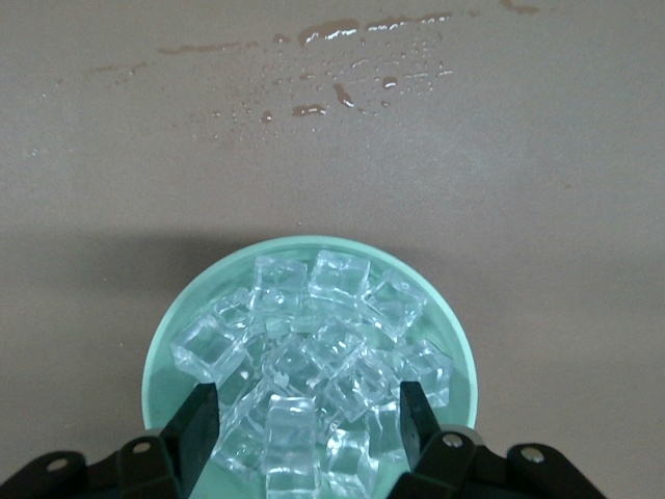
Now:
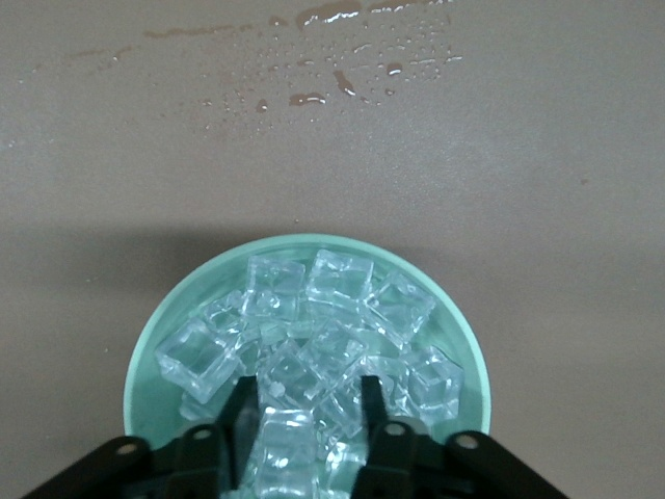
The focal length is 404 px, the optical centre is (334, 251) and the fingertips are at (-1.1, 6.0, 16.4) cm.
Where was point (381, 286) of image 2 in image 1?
[377, 283]
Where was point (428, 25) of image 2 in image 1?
[421, 42]
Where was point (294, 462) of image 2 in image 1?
[297, 444]
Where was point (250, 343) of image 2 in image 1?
[256, 337]
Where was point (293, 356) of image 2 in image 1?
[296, 348]
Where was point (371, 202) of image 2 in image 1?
[368, 206]
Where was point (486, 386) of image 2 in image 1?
[473, 376]
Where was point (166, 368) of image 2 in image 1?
[180, 359]
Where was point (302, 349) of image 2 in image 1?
[304, 342]
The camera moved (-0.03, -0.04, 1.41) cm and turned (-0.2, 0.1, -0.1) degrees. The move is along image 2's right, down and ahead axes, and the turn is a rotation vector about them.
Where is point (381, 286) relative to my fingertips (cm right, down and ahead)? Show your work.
Same point in image 1: (377, 283)
Lens distortion: small
Without the rotation = (377, 283) rotated by (0.2, -0.1, 0.1) degrees = (376, 282)
Parallax in x = 376 - 381 = -5 px, too small to triangulate
Depth by eye ≈ 17.0 cm
Right of the camera = (x - centre x) × depth / focal length = (381 - 334) × 17.0 / 404 = 2.0 cm
Down from the camera = (y - centre y) × depth / focal length = (286 - 251) × 17.0 / 404 = 1.5 cm
Offset = (right, down, depth) - fingertips = (2.0, 1.5, 17.0) - (-1.1, 6.0, 16.4) = (3.1, -4.5, 0.6) cm
Would the fingertips close on that exact spot? no
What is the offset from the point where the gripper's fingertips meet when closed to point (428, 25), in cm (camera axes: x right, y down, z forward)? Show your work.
Same point in image 1: (421, 42)
Lens distortion: small, but the shift is too small to rely on once the turn is undone
Depth by eye ≈ 18.6 cm
Right of the camera = (x - centre x) × depth / focal length = (428 - 334) × 18.6 / 404 = 4.3 cm
Down from the camera = (y - centre y) × depth / focal length = (25 - 251) × 18.6 / 404 = -10.4 cm
Offset = (right, down, depth) - fingertips = (4.3, -10.4, 18.6) - (-1.1, 6.0, 16.4) = (5.4, -16.4, 2.2) cm
Would the fingertips close on that exact spot? no
